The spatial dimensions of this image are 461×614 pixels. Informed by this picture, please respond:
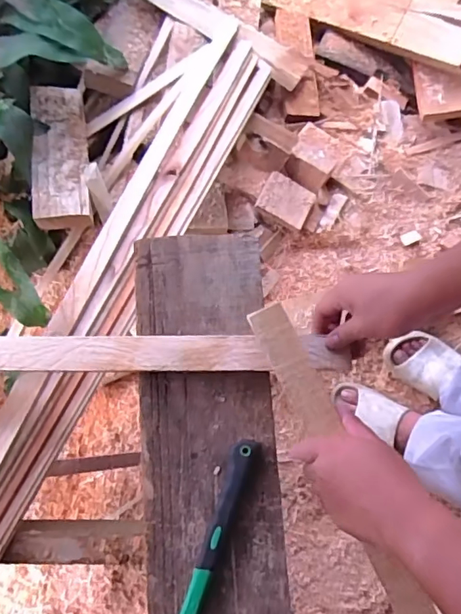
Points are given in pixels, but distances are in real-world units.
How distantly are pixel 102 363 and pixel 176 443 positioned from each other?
124 mm

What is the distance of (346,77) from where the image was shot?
132.7 centimetres

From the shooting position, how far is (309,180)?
124.0cm

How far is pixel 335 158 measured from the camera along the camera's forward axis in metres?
1.26

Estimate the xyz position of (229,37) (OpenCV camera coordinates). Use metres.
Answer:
(-0.003, -0.652, 1.226)

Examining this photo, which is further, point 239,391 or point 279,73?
point 279,73

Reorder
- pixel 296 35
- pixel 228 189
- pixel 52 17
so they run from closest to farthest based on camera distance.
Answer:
1. pixel 52 17
2. pixel 228 189
3. pixel 296 35

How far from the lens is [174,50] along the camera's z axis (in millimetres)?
1241

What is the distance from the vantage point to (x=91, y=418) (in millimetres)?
1069

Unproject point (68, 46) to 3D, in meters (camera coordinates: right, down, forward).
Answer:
(-0.330, -0.531, 1.037)

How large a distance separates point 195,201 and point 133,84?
0.45 meters

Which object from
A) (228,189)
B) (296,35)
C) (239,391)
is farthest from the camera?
(296,35)

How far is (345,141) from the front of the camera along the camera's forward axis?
128.7cm

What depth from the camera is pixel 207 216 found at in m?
1.13

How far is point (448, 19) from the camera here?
1203 millimetres

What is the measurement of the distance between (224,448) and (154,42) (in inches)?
40.52

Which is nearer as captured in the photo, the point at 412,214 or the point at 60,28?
the point at 60,28

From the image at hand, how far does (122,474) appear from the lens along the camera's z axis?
1.03 metres

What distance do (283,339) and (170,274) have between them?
17.2cm

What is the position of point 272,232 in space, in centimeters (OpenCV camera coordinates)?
(10.1, -17.8, 122.0)

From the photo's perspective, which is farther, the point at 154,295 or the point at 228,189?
the point at 228,189

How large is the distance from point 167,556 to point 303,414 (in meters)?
0.21

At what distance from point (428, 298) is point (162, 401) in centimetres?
31.3
